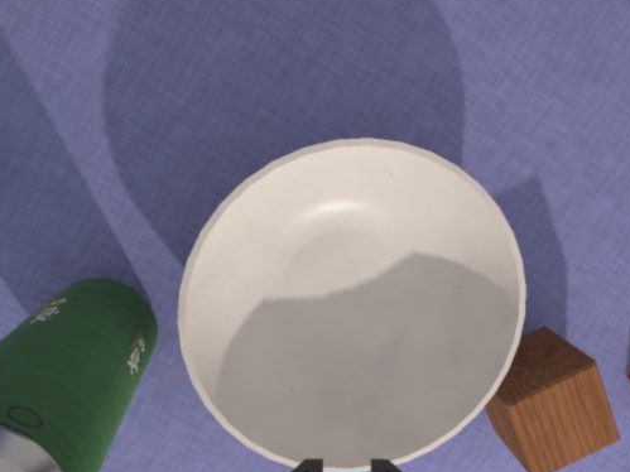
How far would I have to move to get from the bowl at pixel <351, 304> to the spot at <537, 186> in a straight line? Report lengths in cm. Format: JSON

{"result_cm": 11.6}

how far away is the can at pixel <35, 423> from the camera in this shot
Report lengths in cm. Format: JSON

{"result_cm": 13.7}

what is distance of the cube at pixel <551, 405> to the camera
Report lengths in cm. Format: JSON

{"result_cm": 24.2}

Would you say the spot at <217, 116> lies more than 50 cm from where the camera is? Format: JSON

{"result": false}

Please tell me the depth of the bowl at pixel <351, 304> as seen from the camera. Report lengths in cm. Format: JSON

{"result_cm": 26.7}

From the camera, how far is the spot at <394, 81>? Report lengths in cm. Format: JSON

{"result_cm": 25.1}

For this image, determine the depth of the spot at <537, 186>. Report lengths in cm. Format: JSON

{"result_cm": 27.0}

